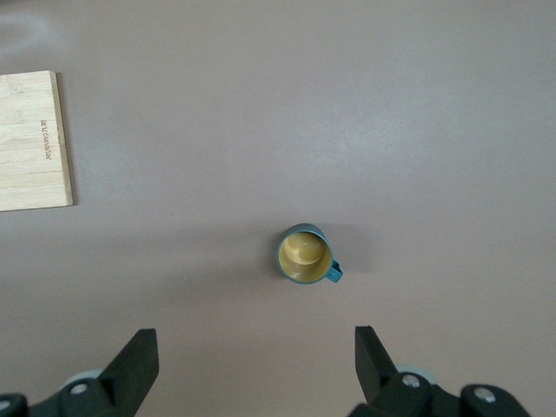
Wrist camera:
Distance (the spot at x=248, y=313, the cup at x=305, y=257) (inches) = 5.9
the cup at x=305, y=257 z-depth (inches) = 23.3
the spot at x=233, y=213 depth (from camera) (inches) = 23.6
depth at the spot at x=218, y=154 (inches) = 23.3
true distance the spot at x=140, y=38 to the spot at x=418, y=182 (inches) = 21.4
the spot at x=115, y=247–the spot at x=218, y=154 distance (inches) = 10.3
